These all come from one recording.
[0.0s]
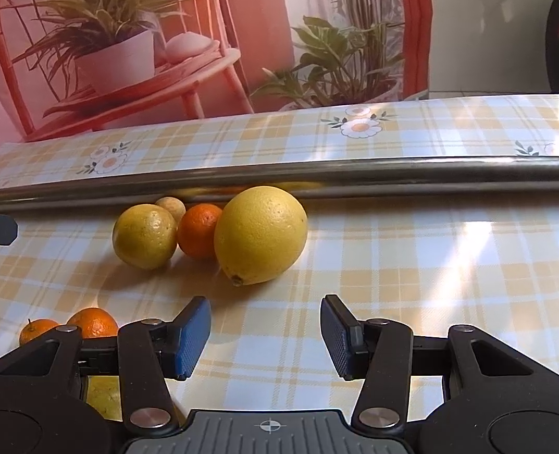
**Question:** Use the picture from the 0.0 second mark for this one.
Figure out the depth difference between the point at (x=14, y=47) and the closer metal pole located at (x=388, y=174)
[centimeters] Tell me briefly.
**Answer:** 21.3 cm farther.

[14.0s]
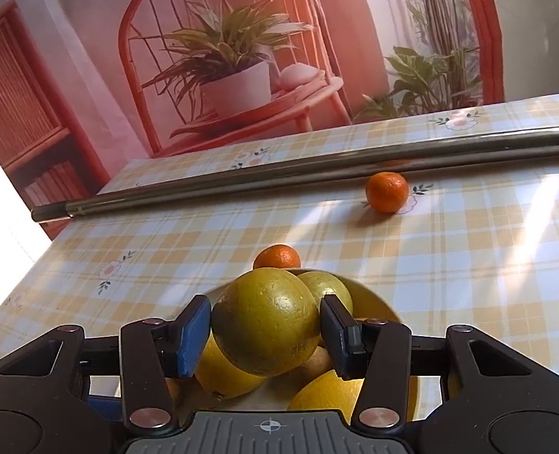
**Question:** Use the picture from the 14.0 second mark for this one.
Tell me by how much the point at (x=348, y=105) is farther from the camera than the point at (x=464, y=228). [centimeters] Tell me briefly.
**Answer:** Around 53.7 cm, I think.

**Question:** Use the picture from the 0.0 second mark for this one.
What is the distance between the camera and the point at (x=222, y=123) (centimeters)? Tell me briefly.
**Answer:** Somewhere near 41.5 cm.

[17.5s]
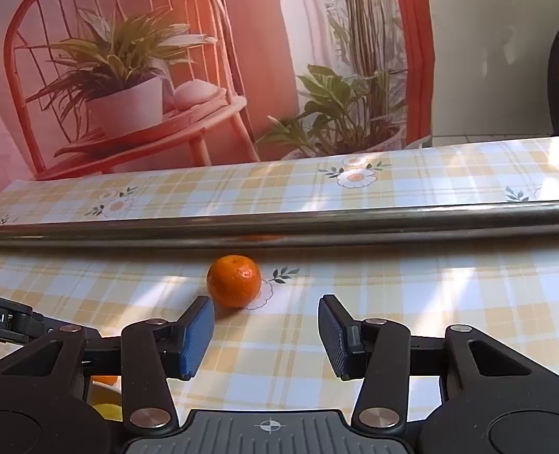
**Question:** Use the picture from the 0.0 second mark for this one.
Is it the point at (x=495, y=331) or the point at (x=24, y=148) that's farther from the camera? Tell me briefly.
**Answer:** The point at (x=24, y=148), it's more distant.

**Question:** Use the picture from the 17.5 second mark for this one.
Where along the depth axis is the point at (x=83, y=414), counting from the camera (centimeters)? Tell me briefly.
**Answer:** It's roughly 5.4 cm from the lens.

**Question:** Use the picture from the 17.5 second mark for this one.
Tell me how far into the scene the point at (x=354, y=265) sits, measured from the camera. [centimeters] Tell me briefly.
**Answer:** That's 28.6 cm.

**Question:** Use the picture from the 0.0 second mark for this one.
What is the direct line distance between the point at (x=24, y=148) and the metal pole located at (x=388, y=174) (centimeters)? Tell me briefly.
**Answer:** Approximately 52.9 cm.

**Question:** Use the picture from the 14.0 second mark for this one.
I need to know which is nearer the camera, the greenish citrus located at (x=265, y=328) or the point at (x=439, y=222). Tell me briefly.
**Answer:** The greenish citrus located at (x=265, y=328) is the nearer one.

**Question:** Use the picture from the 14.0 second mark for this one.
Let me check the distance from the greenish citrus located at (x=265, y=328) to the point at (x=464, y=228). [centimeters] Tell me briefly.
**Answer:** My estimate is 22.7 cm.

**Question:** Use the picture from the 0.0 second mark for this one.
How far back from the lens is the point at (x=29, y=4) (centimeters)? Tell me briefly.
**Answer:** 44.4 cm.

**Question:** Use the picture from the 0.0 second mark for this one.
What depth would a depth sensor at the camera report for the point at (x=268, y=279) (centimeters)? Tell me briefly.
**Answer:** Looks like 23.4 cm.

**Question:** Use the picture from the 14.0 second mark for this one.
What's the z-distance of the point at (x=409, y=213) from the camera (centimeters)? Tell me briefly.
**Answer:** That's 32.6 cm.

